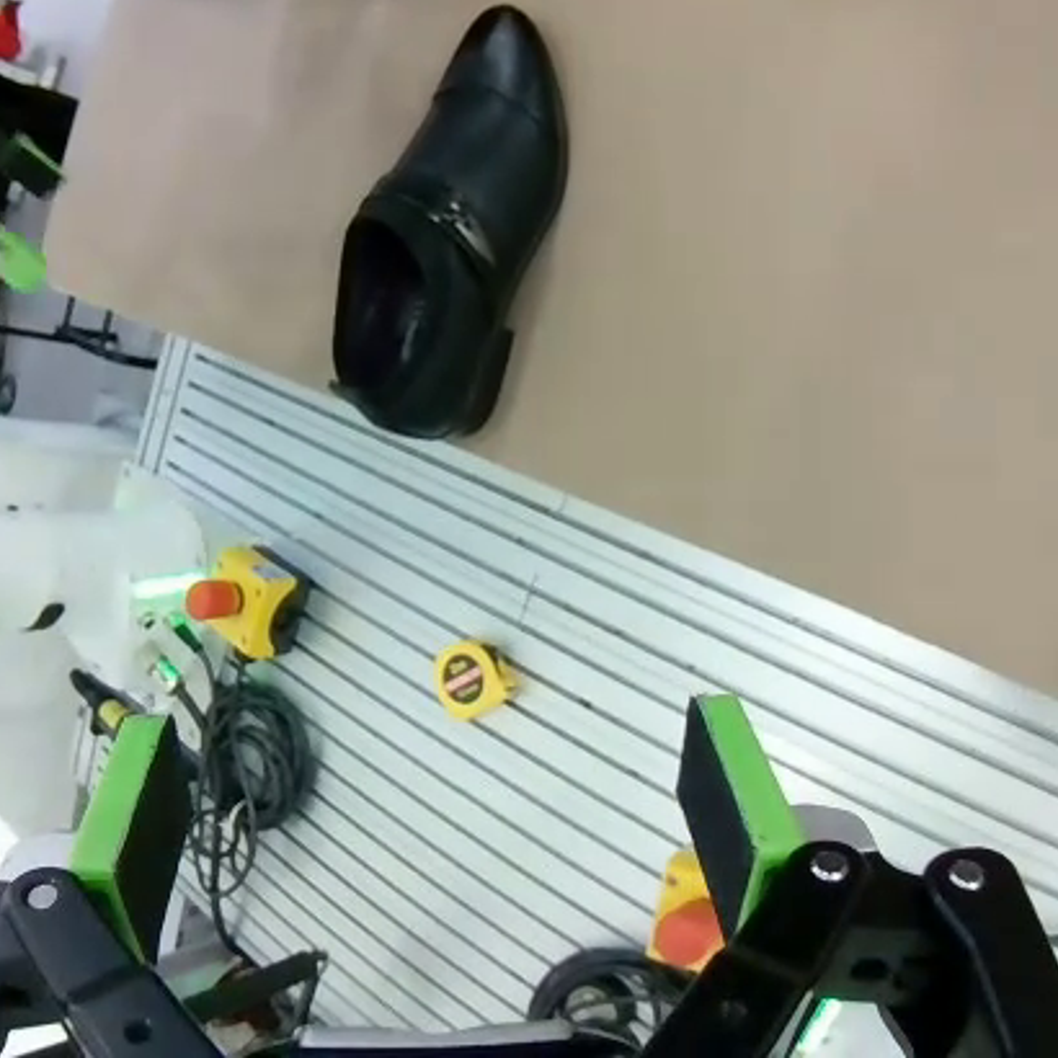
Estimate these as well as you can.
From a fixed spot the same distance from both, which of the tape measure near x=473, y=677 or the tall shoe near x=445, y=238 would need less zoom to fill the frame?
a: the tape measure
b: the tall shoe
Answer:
b
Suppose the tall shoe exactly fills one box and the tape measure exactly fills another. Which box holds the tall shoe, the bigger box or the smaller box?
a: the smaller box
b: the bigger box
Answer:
b
